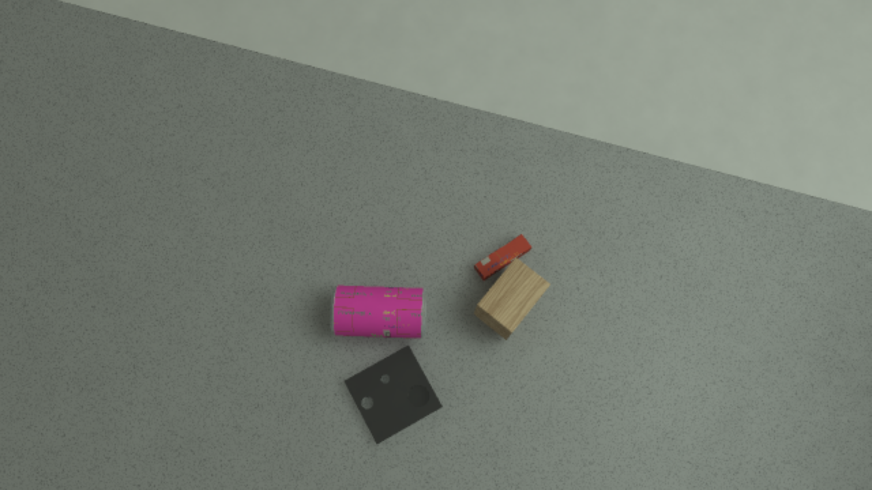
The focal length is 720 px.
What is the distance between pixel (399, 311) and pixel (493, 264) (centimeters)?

15.2 cm

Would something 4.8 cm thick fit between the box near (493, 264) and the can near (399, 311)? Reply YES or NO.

YES

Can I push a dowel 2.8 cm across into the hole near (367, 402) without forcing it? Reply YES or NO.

NO

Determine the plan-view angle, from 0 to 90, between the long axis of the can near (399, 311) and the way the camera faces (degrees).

90°

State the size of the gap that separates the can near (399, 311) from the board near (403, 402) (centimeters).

1.4 cm

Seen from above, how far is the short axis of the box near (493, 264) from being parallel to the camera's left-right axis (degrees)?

55°

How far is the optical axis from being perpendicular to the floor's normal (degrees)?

75°

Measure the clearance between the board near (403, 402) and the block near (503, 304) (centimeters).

9.8 cm

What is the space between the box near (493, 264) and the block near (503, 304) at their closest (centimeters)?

0.7 cm

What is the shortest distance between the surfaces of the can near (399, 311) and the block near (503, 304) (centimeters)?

6.5 cm

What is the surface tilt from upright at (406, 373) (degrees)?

90°

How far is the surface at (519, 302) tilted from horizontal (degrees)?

0°

